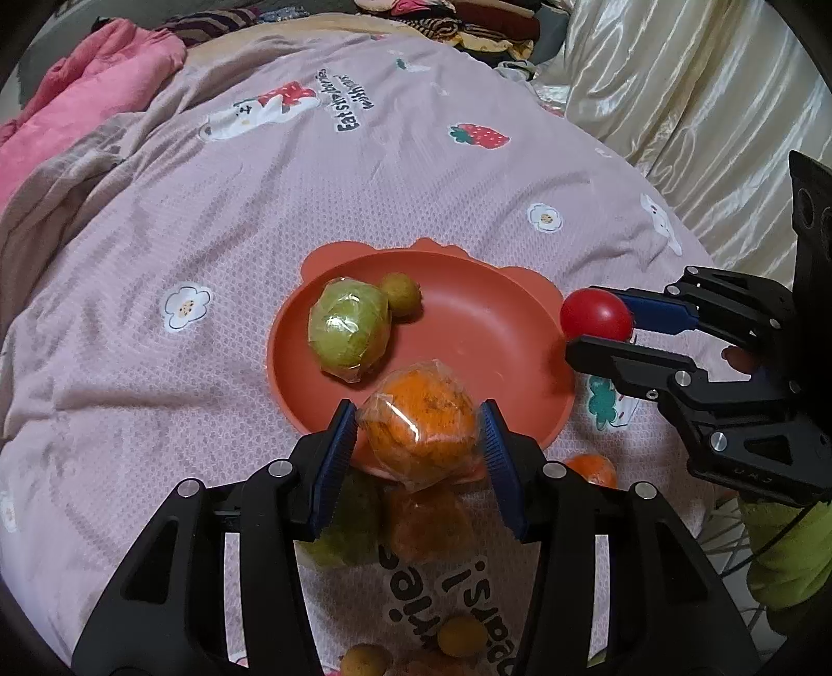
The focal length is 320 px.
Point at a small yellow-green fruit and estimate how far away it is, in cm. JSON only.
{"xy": [403, 291], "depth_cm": 17.7}
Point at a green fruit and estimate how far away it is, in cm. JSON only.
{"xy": [348, 332], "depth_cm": 14.4}
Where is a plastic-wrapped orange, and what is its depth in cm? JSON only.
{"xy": [417, 421], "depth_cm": 9.8}
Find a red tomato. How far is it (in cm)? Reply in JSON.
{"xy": [596, 313], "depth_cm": 11.3}
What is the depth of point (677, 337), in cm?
22.1
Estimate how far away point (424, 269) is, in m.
0.194
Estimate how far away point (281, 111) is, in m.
0.285
